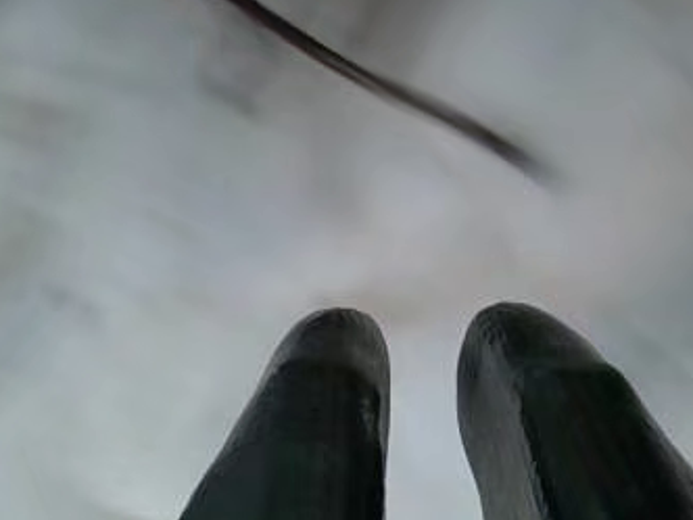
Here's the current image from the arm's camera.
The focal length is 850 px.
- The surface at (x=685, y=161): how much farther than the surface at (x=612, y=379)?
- I'd say 81.9 centimeters.
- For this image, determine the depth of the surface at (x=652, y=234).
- I'd estimate 88.8 centimeters.
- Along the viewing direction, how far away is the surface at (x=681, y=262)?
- It's about 86.3 centimeters away.
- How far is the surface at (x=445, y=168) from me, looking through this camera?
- Depth: 111.5 centimeters.
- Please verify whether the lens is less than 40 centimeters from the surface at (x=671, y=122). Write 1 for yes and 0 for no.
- 0
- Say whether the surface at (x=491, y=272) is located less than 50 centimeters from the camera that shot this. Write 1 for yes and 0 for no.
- 0
